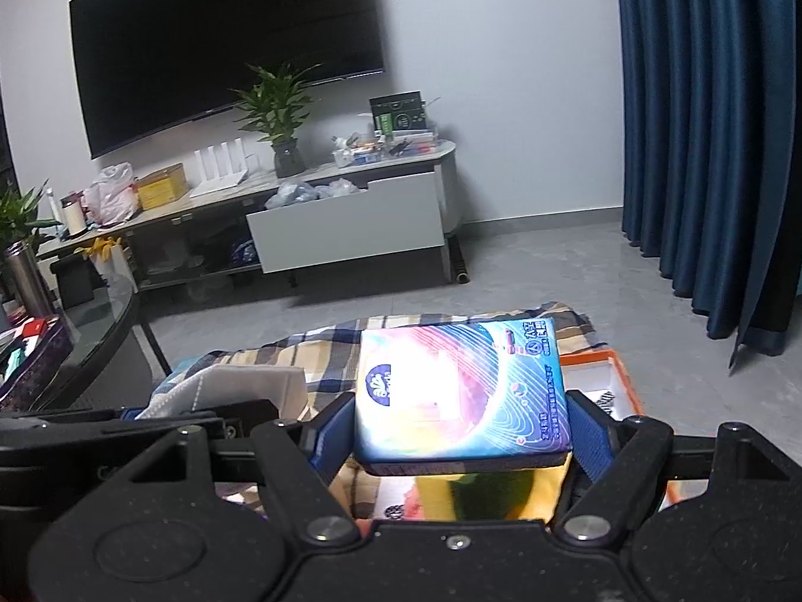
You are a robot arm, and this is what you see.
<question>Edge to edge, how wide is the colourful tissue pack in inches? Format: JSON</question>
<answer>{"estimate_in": 2.5}</answer>
